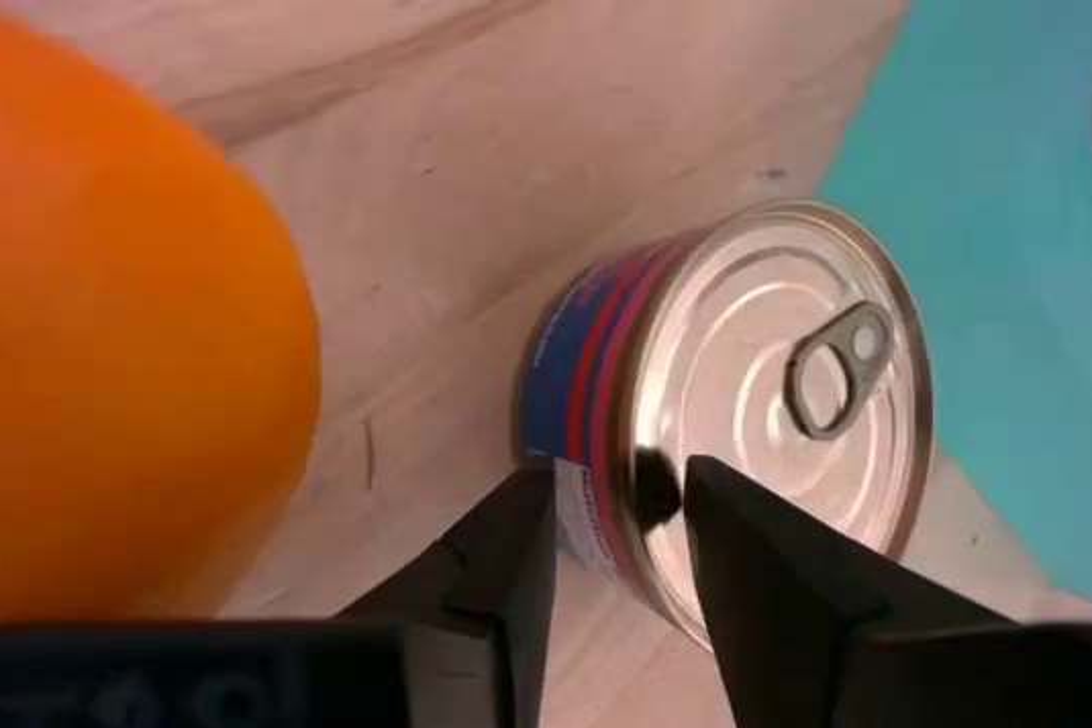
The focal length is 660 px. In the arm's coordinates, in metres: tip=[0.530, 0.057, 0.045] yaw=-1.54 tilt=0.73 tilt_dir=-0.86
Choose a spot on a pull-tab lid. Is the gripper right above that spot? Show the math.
Pull-tab lid: at (756, 417)
Where the gripper would land: (619, 484)
Offset right in the image ≈ 0.026 m
Offset up in the image ≈ 0.011 m
Image right, in the arm's axes = (cos(yaw), sin(yaw)) = (cos(-1.54), sin(-1.54)) = (0.031, -1.000)
Image up, in the arm's axes = (-sin(yaw), cos(yaw)) = (1.000, 0.031)
Move = offset right * image right + offset up * image up = 0.026 * (0.031, -1.000) + 0.011 * (1.000, 0.031) = (0.012, -0.026) m
Goal = tip + move = (0.530, 0.057) + (0.012, -0.026) = (0.542, 0.031) m
Length of the move = sqrt(0.012^2 + (-0.026)^2) = 0.029 m
Lined up (within 0.02 m)? 0.029 >= 0.02, so no
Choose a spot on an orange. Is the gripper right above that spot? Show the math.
Orange: at (82, 306)
Where the gripper would land: (619, 484)
Offset right in the image ≈ -0.074 m
Offset up in the image ≈ 0.027 m
Image right, in the arm's axes = (cos(yaw), sin(yaw)) = (cos(-1.54), sin(-1.54)) = (0.031, -1.000)
Image up, in the arm's axes = (-sin(yaw), cos(yaw)) = (1.000, 0.031)
Move = offset right * image right + offset up * image up = -0.074 * (0.031, -1.000) + 0.027 * (1.000, 0.031) = (0.025, 0.075) m
Goal = tip + move = (0.530, 0.057) + (0.025, 0.075) = (0.555, 0.132) m
Length of the move = sqrt(0.025^2 + 0.075^2) = 0.079 m
Lined up (within 0.02 m)? 0.079 >= 0.02, so no
